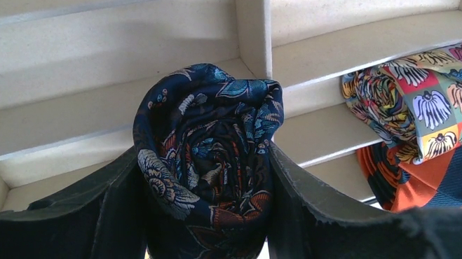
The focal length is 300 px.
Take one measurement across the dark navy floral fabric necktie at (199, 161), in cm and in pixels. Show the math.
Actual size: about 4.6 cm
Endpoints: (138, 161), (268, 161)
Size in the image = 268 - 138 = 130 px
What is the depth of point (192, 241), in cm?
9.1
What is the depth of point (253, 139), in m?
0.12
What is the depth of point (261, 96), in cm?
12.5
